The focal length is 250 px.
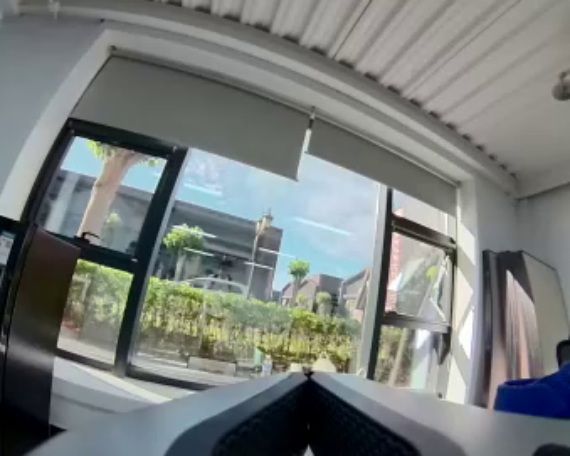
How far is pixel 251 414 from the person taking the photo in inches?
2.67

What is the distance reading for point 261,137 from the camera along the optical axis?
184.7 centimetres

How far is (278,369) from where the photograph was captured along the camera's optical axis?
1.631 metres

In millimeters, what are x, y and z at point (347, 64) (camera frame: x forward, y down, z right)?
(1919, -1373, 493)

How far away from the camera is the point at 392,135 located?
6.795 ft

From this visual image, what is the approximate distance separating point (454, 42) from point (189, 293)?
2634mm

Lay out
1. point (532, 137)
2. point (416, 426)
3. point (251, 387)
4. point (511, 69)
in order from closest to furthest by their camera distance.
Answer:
point (416, 426)
point (251, 387)
point (511, 69)
point (532, 137)

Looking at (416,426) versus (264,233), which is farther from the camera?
(264,233)

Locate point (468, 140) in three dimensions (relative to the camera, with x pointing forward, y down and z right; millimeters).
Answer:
(2216, -950, 1869)

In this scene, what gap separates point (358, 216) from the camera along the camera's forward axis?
6.978 ft

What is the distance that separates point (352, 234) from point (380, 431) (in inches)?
81.79

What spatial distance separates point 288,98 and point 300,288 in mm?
1501

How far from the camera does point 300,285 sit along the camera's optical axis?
1835 millimetres

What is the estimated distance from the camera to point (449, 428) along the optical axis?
0.167ft

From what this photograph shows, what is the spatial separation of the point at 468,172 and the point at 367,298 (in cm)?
169.1

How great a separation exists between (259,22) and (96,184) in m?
1.676

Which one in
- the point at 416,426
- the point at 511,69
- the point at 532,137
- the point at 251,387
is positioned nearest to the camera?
the point at 416,426

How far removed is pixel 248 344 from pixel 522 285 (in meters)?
2.299

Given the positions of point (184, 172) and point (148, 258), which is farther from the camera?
point (184, 172)

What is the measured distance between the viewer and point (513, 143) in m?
2.018

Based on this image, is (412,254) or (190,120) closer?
(190,120)

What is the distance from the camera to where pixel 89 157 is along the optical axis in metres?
1.572

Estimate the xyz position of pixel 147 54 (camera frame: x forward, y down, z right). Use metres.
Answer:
(1.726, -1.381, -1.099)
